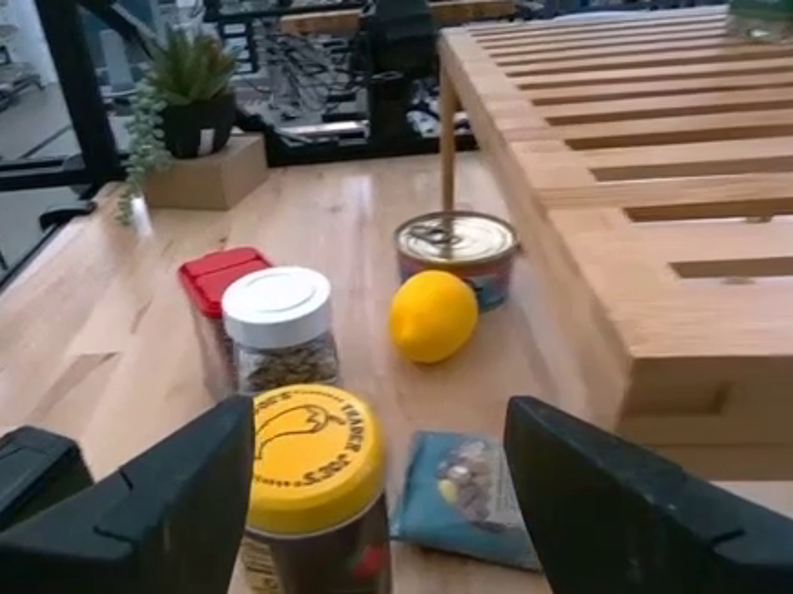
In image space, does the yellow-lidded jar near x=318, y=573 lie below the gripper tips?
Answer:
yes
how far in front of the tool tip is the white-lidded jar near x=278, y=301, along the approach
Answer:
12.9 cm
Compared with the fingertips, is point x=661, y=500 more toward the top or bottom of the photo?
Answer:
bottom
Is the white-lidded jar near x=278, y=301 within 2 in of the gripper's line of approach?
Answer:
yes
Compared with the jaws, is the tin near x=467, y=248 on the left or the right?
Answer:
right
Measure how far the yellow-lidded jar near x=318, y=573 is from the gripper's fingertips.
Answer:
7.5 cm
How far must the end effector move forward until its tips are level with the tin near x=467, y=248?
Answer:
29.8 cm
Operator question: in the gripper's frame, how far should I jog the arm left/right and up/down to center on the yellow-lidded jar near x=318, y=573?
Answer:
1.4 cm left; 6.6 cm down
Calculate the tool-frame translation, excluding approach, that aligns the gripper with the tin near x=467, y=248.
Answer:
8.3 cm right; 3.4 cm down
